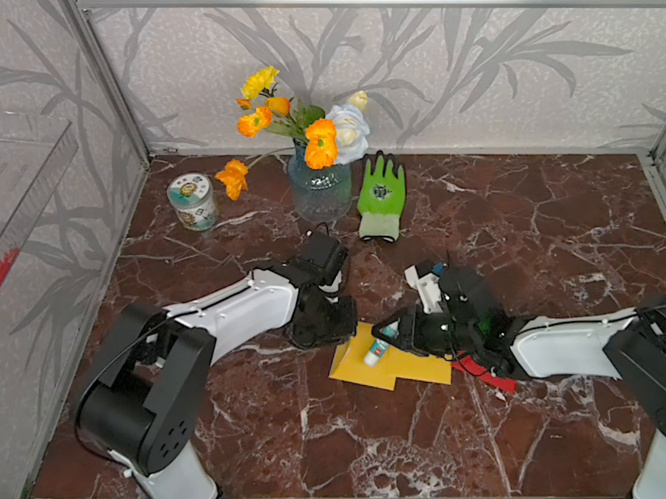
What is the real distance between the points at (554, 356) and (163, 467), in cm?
42.6
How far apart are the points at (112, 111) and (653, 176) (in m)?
1.190
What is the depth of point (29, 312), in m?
0.879
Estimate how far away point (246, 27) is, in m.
1.030
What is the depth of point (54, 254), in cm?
95.0
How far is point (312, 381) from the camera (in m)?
0.901
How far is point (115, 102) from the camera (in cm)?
111.6
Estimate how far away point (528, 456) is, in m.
0.825
